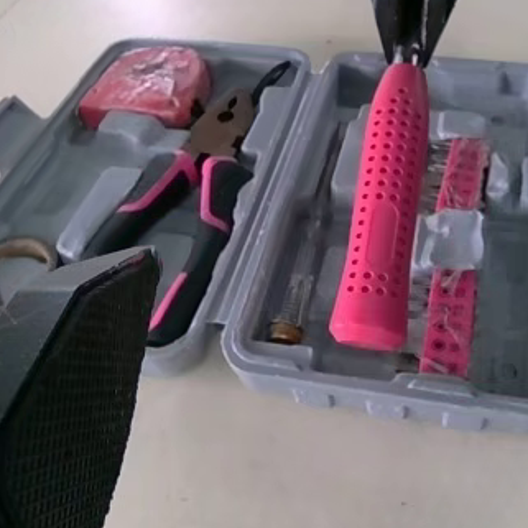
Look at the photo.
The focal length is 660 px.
Edge to edge, the pink handle at pixel [367, 318] spans 0.8 inches.
From the viewpoint of this photo, the tool case at pixel [68, 173] is 12.4 inches away.
The depth at the pink handle at pixel [367, 318] is 7.8 inches.
